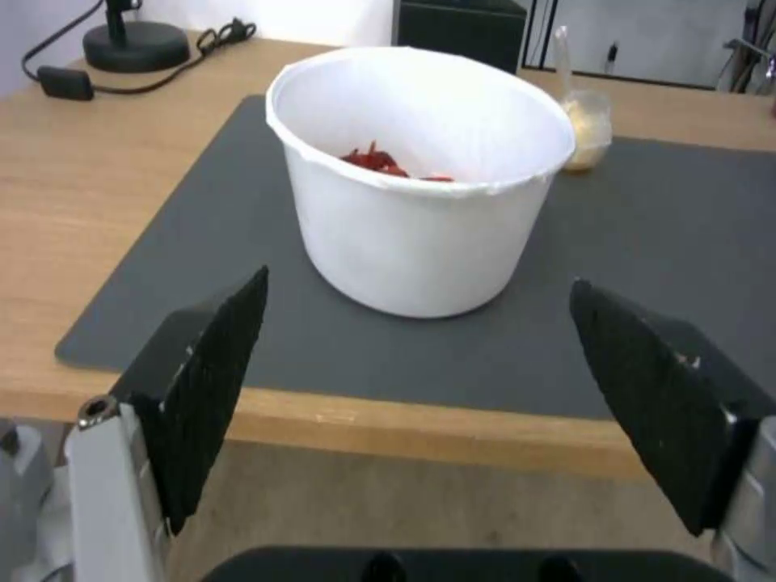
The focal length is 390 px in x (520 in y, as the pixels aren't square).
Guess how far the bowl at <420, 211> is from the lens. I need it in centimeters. 22.5 centimeters
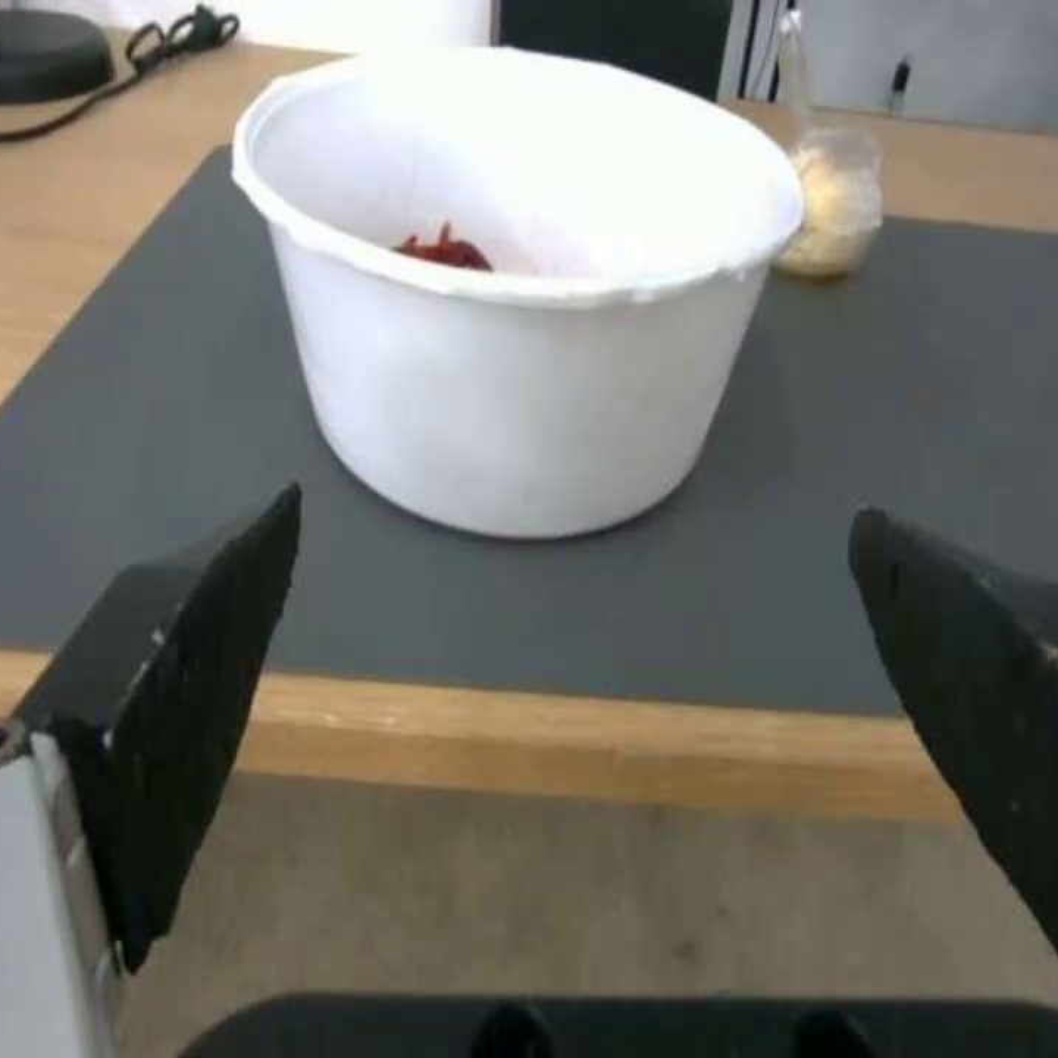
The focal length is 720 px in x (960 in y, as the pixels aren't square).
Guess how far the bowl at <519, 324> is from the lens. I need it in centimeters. 21.9 centimeters
